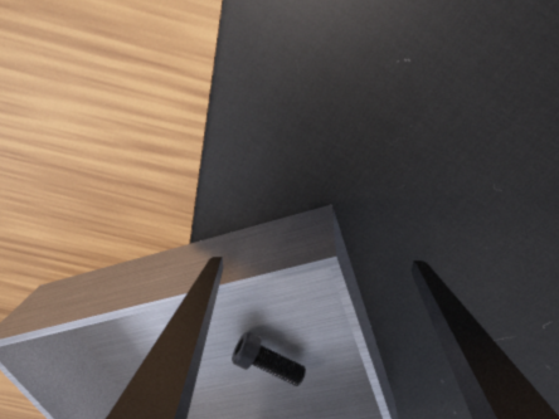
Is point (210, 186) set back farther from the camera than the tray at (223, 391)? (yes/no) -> no
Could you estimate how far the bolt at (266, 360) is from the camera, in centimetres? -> 16.6
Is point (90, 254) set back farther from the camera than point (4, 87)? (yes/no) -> yes
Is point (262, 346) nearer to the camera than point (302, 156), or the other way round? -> point (302, 156)
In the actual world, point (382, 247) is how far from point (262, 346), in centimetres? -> 7.0
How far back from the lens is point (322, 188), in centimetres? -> 14.3
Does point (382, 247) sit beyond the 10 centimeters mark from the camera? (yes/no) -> yes
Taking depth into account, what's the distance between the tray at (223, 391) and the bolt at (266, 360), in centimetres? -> 4.6
